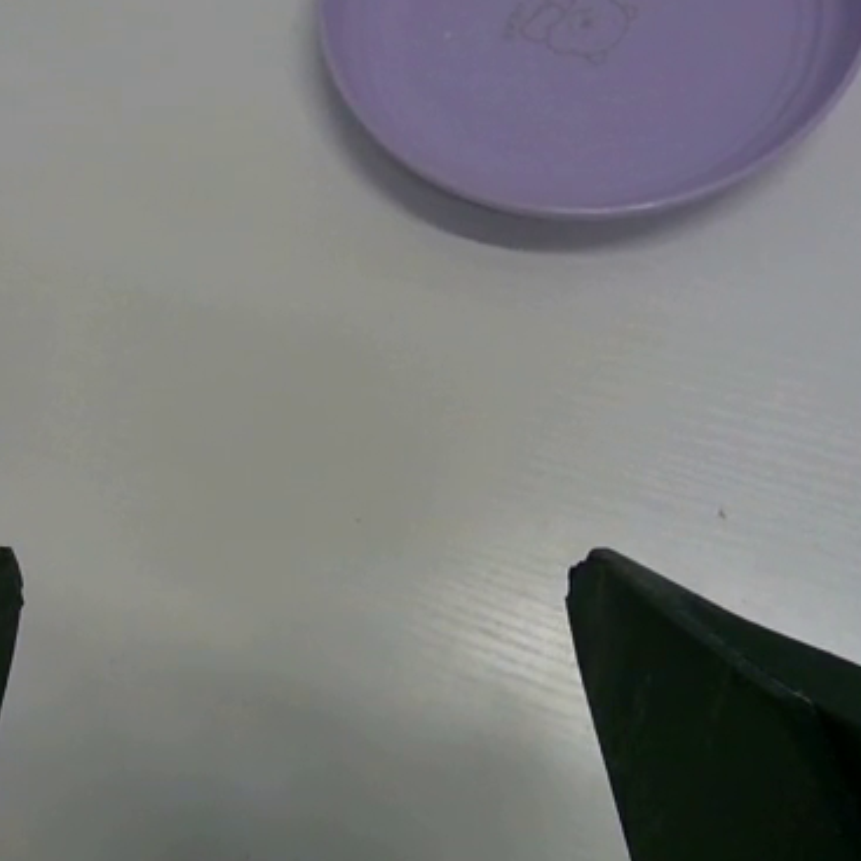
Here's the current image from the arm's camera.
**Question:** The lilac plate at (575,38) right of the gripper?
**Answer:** Yes.

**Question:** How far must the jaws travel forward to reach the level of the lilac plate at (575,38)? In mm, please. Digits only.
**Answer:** 265

